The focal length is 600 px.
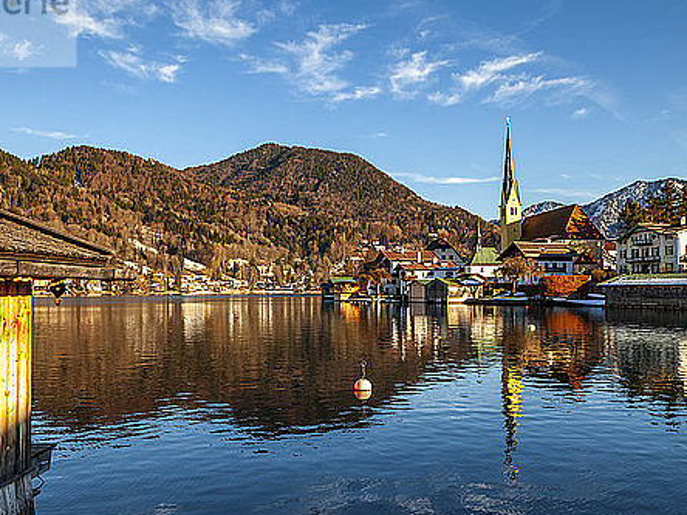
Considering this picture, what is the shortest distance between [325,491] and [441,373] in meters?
26.9

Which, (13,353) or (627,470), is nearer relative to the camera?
(13,353)

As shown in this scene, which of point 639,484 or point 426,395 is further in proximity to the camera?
point 426,395

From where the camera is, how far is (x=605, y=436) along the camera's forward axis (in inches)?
1048

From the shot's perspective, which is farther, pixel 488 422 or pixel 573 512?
pixel 488 422

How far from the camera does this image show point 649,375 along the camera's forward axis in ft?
141

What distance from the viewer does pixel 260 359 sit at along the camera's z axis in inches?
2060

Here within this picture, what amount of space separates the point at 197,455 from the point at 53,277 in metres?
12.9

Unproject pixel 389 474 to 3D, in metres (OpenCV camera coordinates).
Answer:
(1.60, 7.70, 21.34)

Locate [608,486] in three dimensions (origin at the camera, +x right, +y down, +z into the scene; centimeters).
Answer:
(876, 760, 2035)

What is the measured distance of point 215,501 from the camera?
18.6 meters

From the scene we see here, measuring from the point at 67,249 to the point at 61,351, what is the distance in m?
48.0

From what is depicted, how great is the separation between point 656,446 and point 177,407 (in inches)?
905

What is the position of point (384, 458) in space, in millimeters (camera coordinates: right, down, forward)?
(1560, 7769, 23188)

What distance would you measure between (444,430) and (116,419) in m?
16.1

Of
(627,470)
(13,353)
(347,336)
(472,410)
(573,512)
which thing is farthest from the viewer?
(347,336)

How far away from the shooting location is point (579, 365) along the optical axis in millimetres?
47923

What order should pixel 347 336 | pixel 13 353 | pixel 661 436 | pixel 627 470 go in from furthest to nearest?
1. pixel 347 336
2. pixel 661 436
3. pixel 627 470
4. pixel 13 353

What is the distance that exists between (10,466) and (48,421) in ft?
58.1

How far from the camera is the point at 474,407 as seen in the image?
3291cm

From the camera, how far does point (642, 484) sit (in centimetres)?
2050

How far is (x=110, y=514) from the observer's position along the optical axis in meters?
17.5

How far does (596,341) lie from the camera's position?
65.5 meters
